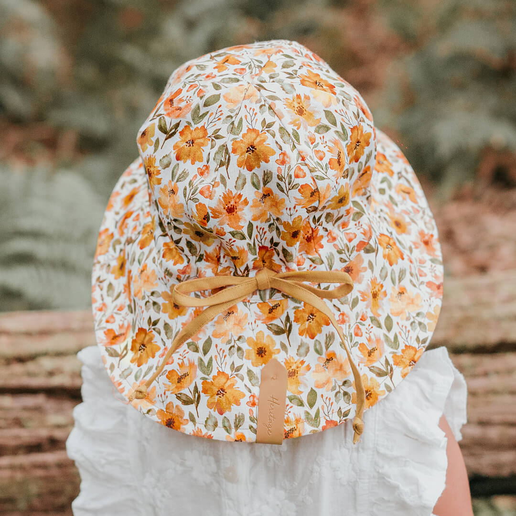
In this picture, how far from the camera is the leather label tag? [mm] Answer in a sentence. From where the picture was taken, the leather label tag is about 587 mm away.
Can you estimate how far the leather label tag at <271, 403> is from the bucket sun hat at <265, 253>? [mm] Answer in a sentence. distance from the bucket sun hat at <265, 253> to the leather label tag at <271, 403> is roughly 109 mm
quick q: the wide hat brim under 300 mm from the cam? no
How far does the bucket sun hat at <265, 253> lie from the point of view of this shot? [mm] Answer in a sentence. From the lens, the bucket sun hat at <265, 253> is about 583 mm away.
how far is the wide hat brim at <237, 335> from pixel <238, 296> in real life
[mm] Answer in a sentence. The segment joining pixel <238, 296> and the wide hat brim at <237, 335> has a length of 32 mm.
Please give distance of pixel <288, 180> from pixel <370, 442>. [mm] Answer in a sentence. Going straight from pixel <288, 180> to pixel <370, 442> covers 213 mm.
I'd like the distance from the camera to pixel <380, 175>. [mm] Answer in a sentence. The distance between the lens and pixel <380, 175> is 690 mm.
